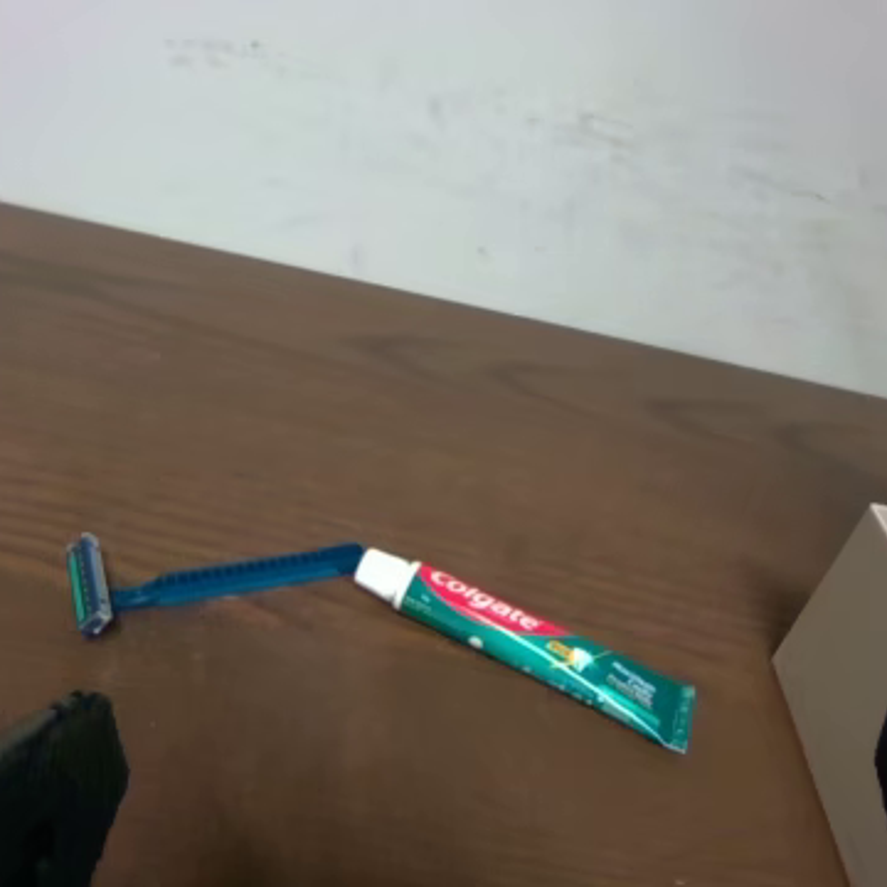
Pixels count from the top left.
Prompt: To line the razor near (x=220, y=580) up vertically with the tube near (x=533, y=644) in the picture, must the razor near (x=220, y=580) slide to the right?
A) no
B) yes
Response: B) yes

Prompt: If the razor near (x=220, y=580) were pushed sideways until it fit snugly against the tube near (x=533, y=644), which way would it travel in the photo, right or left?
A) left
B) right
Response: B) right

